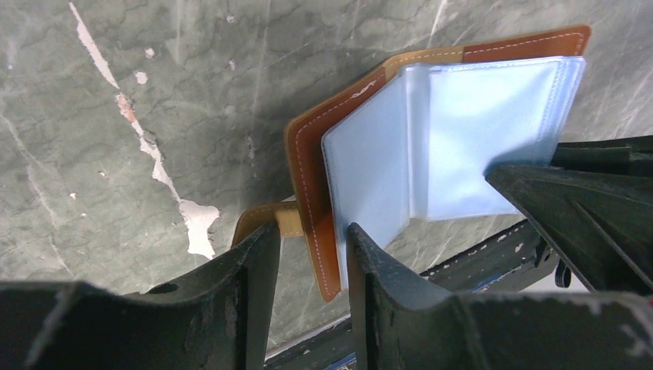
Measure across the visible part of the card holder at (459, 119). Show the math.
Real size: about 11.6 cm
Edge pixels: (330, 196), (577, 88)
Apparent size = sqrt((577 - 330)^2 + (196 - 88)^2) = 270 px
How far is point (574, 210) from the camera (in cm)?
14.9
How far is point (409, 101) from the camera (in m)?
0.154
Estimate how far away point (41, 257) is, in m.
0.130
